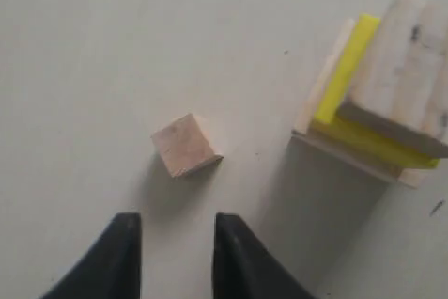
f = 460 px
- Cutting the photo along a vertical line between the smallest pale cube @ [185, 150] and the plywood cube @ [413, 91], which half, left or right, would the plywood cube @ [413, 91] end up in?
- right
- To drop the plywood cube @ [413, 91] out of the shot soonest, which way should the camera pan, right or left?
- left
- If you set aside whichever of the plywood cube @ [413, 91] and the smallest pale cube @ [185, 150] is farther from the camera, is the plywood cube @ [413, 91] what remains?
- yes
